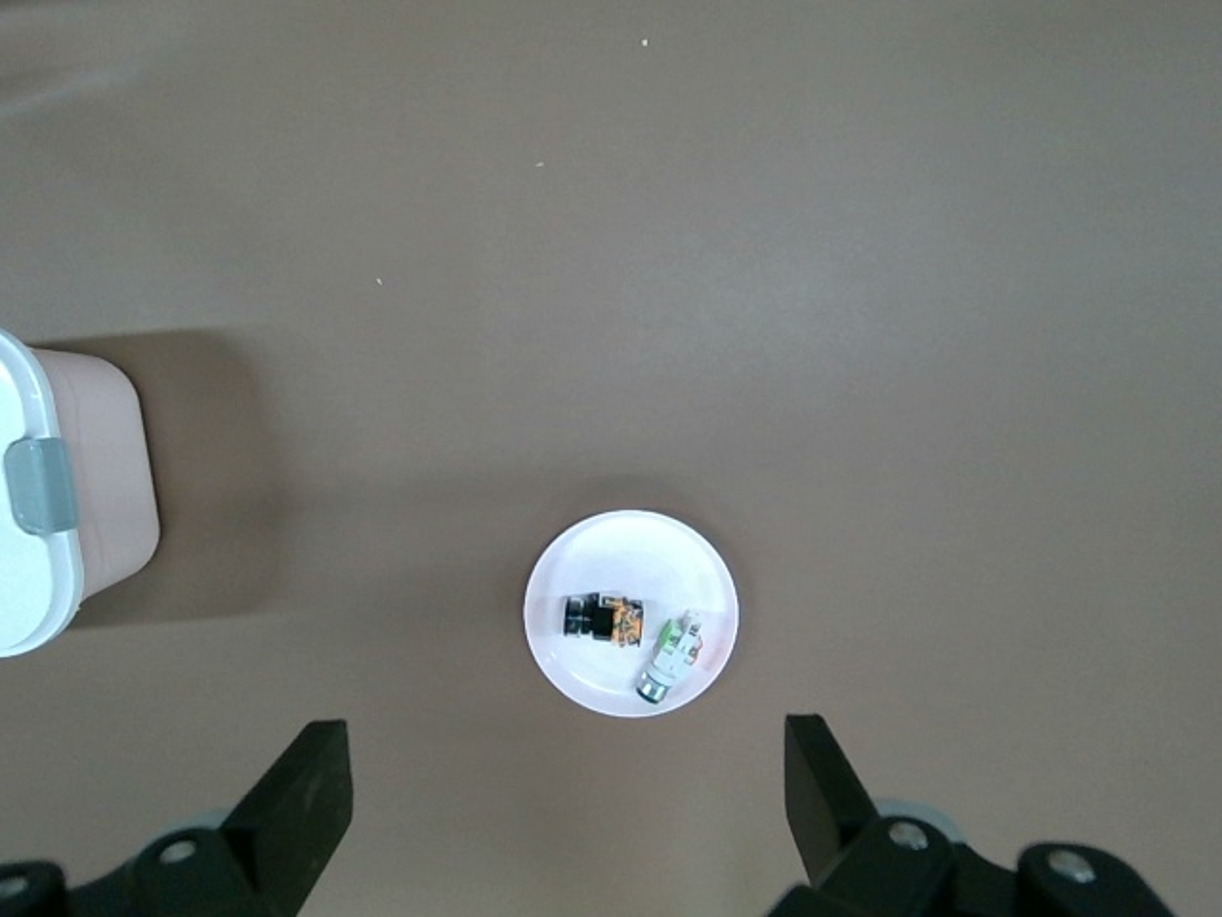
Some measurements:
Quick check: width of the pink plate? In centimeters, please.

18.7 cm

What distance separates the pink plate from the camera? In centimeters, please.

64.6 cm

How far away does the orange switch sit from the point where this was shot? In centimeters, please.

63.1 cm

